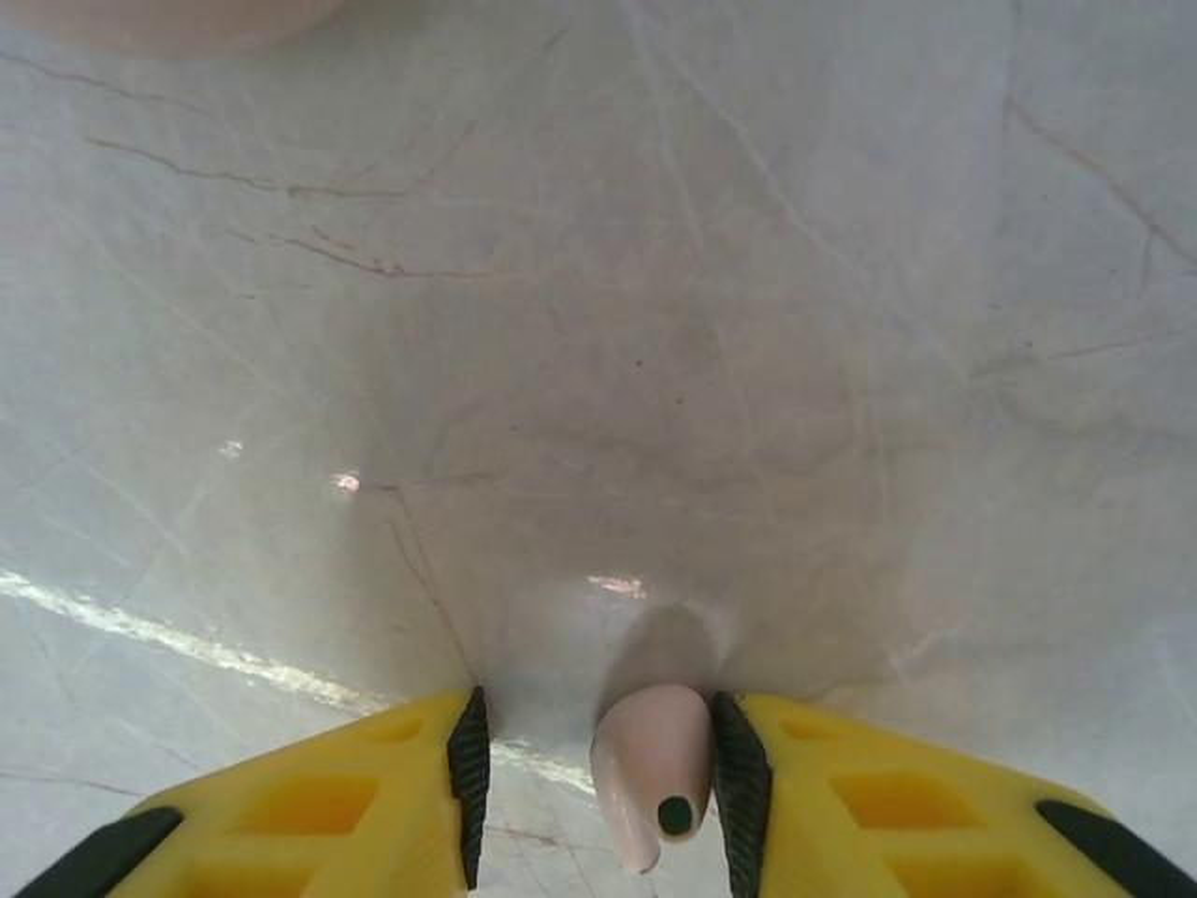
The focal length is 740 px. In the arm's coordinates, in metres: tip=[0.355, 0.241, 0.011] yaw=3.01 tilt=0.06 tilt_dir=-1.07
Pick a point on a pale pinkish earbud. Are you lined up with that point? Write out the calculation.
Pale pinkish earbud: at (655, 767)
Where the gripper would land: (601, 728)
Gap right in the image ≈ 0.007 m
Gap up in the image ≈ 0.003 m
Image right, in the arm's axes = (cos(yaw), sin(yaw)) = (cos(3.01), sin(3.01)) = (-0.991, 0.131)
Image up, in the arm's axes = (-sin(yaw), cos(yaw)) = (-0.131, -0.991)
Move = gap right × image right + gap up × image up = 0.007 × (-0.991, 0.131) + 0.003 × (-0.131, -0.991) = (-0.007, -0.002) m
New position = tip + move = (0.355, 0.241) + (-0.007, -0.002) = (0.348, 0.239) m
Length of the move = √((-0.007)² + (-0.002)²) = 0.007 m
Lined up (within 0.02 m)? 0.007 < 0.02, so yes
